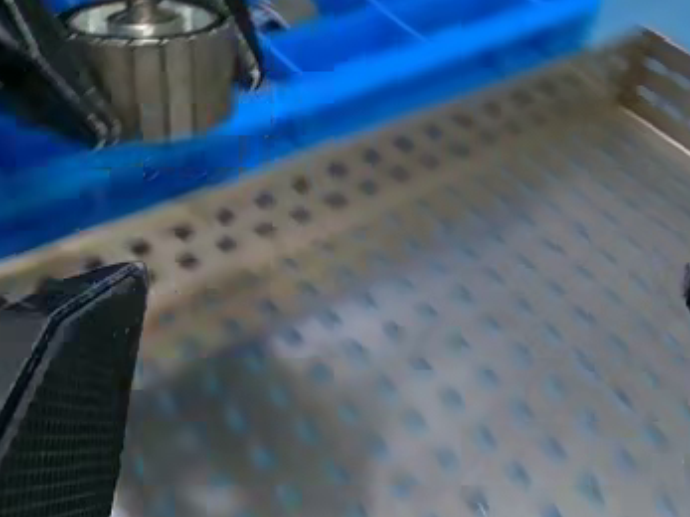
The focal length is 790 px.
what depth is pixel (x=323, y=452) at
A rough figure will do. 232 mm
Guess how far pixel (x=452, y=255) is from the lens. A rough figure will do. 290 mm
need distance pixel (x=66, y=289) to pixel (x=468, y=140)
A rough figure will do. 242 mm
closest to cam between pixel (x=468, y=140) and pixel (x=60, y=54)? Pixel (x=60, y=54)
